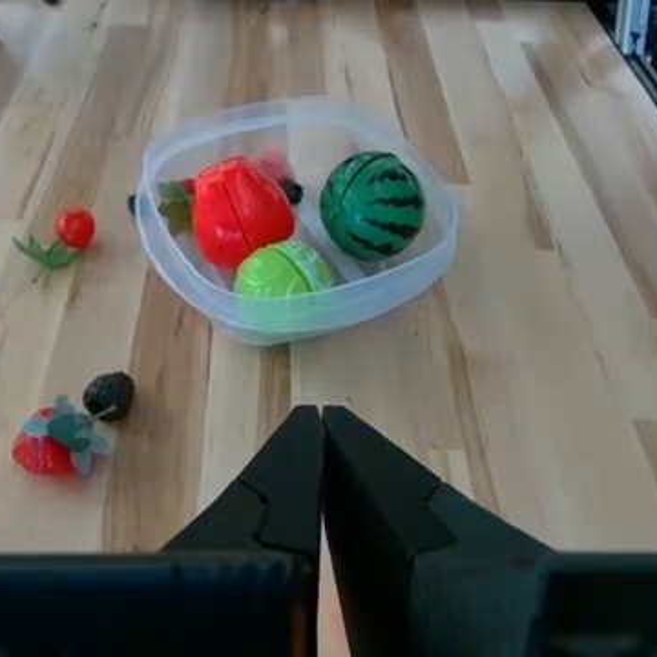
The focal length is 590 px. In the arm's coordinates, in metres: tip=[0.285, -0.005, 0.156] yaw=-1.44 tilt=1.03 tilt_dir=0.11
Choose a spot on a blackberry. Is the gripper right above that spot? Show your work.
Blackberry: pixel (108, 393)
Spot straight below the gripper: (290, 642)
Gap right in the image ≈ -0.091 m
Gap up in the image ≈ 0.108 m
Image right, in the arm's axes = (cos(yaw), sin(yaw)) = (cos(-1.44), sin(-1.44)) = (0.130, -0.991)
Image up, in the arm's axes = (-sin(yaw), cos(yaw)) = (0.991, 0.130)
Move = gap right * image right + gap up * image up = -0.091 * (0.130, -0.991) + 0.108 * (0.991, 0.130) = (0.095, 0.104) m
New position = tip + move = (0.285, -0.005) + (0.095, 0.104) = (0.380, 0.099) m
Length of the move = sqrt(0.095^2 + 0.104^2) = 0.141 m
Lined up (within 0.02 m)? 0.141 >= 0.02, so no
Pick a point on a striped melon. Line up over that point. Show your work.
Striped melon: pixel (371, 194)
Spot straight below the gripper: (290, 642)
Gap right in the image ≈ 0.043 m
Gap up in the image ≈ 0.206 m
Image right, in the arm's axes = (cos(yaw), sin(yaw)) = (cos(-1.44), sin(-1.44)) = (0.130, -0.991)
Image up, in the arm's axes = (-sin(yaw), cos(yaw)) = (0.991, 0.130)
Move = gap right * image right + gap up * image up = 0.043 * (0.130, -0.991) + 0.206 * (0.991, 0.130) = (0.210, -0.016) m
New position = tip + move = (0.285, -0.005) + (0.210, -0.016) = (0.495, -0.021) m
Length of the move = sqrt(0.210^2 + (-0.016)^2) = 0.211 m
Already lined up (within 0.02 m)? 0.211 >= 0.02, so no
